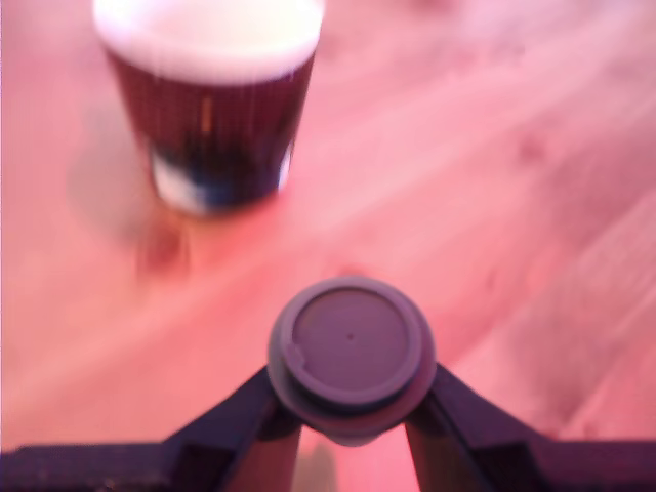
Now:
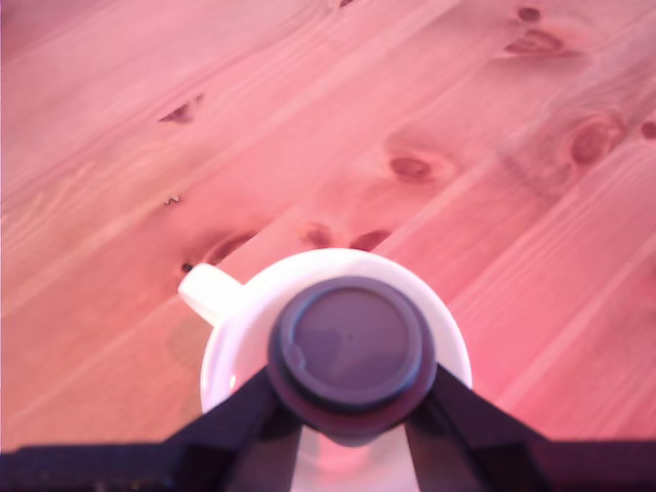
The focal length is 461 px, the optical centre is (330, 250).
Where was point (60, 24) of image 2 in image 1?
out of view
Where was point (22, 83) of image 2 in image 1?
out of view
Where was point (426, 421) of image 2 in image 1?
on the gripper
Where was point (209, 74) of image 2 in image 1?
out of view
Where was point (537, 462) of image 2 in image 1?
on the gripper
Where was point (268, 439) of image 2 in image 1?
on the gripper
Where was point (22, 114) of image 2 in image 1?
out of view
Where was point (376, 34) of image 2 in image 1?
out of view
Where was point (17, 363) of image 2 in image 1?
out of view
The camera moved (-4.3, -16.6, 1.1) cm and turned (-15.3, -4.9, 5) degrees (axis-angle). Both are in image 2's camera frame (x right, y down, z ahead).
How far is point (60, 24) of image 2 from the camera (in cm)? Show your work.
Match in image 1: out of view, so can't triangulate
Estimated depth ≈ 29.9 cm
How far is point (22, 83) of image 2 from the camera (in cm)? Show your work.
Match in image 1: out of view, so can't triangulate
Estimated depth ≈ 27.9 cm
